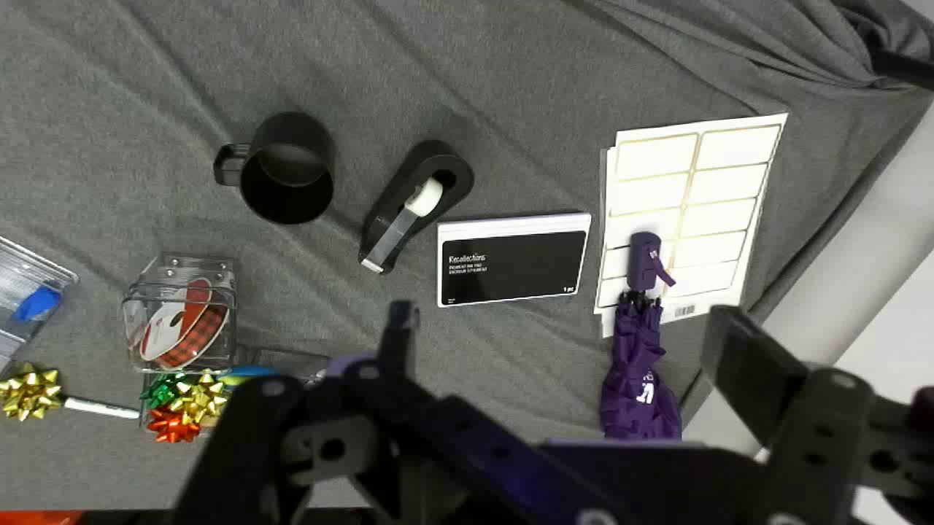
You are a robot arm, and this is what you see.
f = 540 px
The z-distance from the camera to the gold bow is 0.653 m.
Along its longest axis, the black box measures 0.198 m.
The camera sees the black box at a depth of 0.700 m.
In the depth comparison of the purple umbrella and the tape dispenser, the closer one is the tape dispenser.
The 3D distance between the tape dispenser at pixel (416, 204) and the gold bow at pixel (31, 391) comes to 0.527 m.
